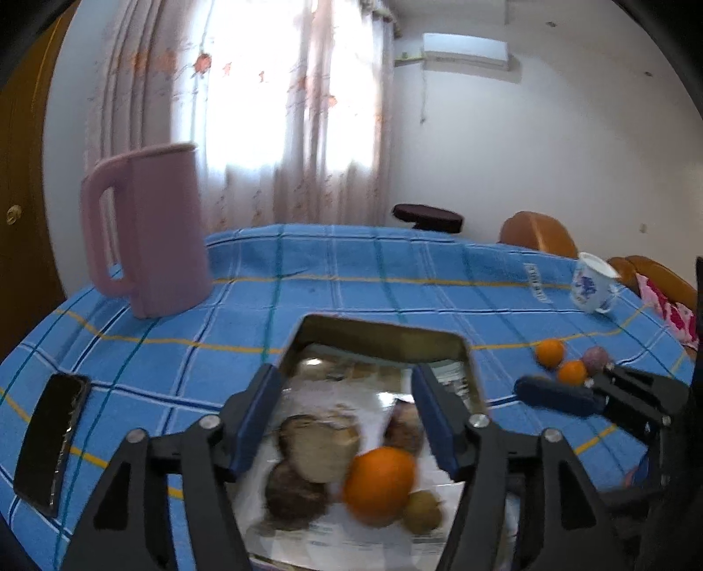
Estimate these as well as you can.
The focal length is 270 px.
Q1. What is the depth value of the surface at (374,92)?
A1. 174.0 cm

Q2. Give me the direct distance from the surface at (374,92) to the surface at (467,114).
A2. 90.0 cm

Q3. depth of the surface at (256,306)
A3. 32.6 cm

